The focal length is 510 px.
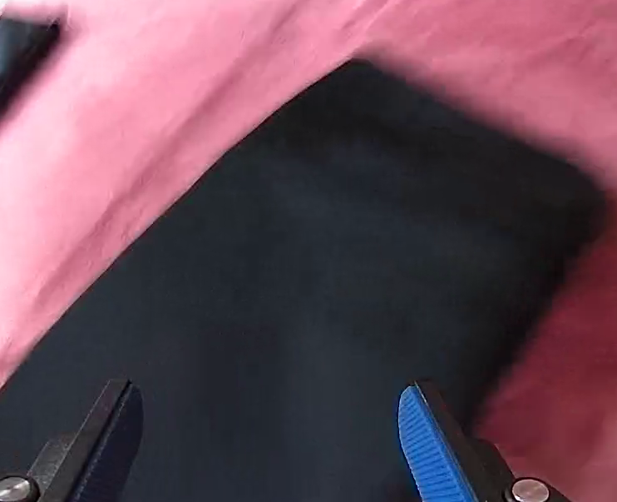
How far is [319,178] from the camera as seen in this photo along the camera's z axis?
0.20 metres

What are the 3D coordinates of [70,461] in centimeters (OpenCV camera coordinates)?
(-4.2, 3.8, 7.8)

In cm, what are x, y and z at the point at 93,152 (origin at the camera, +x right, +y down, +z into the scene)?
(-12.3, -5.7, 27.4)

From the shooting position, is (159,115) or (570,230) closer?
(570,230)

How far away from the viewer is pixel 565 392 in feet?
0.52

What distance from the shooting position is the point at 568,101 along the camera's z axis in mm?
206

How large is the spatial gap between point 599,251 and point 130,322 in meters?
0.19

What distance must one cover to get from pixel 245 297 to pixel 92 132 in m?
0.17

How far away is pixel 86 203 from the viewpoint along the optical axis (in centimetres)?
25.6

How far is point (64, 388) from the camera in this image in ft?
0.61

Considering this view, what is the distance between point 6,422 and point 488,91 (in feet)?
0.86

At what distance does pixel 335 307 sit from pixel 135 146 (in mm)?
157

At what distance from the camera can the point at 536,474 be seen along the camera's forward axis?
14.7 cm

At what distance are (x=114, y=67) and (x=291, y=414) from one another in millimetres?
262

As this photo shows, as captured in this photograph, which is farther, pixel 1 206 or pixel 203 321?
pixel 1 206

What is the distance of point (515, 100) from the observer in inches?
8.43

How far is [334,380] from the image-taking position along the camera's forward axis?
0.542 feet

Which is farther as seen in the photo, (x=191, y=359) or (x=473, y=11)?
(x=473, y=11)

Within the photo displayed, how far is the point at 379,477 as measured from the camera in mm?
149

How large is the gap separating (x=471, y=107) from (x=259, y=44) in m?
0.13

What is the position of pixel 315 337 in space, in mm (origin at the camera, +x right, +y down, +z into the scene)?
(3, 29, 173)

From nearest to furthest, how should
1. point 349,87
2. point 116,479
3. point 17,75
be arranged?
point 116,479
point 349,87
point 17,75

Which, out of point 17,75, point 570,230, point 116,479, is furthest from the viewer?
point 17,75
